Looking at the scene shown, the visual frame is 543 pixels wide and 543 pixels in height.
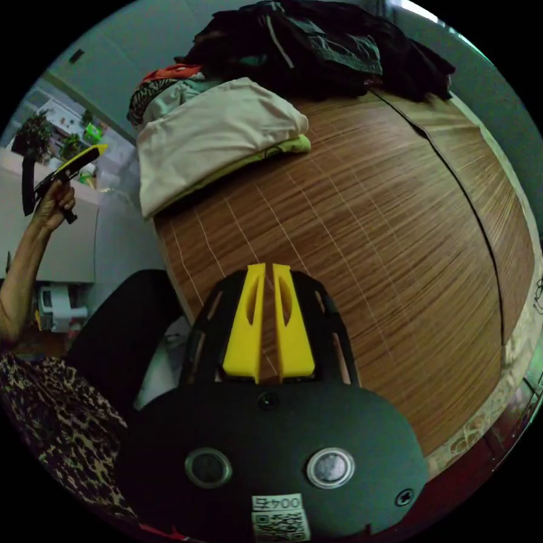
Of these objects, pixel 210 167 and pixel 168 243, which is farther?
pixel 168 243

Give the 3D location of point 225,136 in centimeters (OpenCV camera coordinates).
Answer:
(-7.8, -23.0, 22.7)

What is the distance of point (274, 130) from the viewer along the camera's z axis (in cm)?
21.6

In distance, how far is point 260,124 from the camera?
21.9 cm

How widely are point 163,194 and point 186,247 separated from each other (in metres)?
0.107

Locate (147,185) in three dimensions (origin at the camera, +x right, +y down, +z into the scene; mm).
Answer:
(-243, -168, 252)

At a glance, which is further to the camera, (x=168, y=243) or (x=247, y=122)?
(x=168, y=243)

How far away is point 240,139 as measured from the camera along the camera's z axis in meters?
0.224

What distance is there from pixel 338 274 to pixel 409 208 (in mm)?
188

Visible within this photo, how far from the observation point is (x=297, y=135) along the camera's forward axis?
225 mm

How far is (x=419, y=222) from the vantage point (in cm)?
22.2

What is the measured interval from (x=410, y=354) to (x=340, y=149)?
39.3 centimetres

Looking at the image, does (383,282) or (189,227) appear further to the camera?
(189,227)

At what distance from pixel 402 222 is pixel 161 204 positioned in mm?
423

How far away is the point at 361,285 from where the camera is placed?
232 millimetres

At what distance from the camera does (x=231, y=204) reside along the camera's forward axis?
0.275 m

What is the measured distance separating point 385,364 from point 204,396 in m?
0.293

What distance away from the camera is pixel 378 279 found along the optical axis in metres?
0.228

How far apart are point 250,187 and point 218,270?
153 mm

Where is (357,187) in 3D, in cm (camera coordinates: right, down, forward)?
(14.6, -14.4, 24.4)

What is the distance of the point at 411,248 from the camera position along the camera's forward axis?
0.223 metres
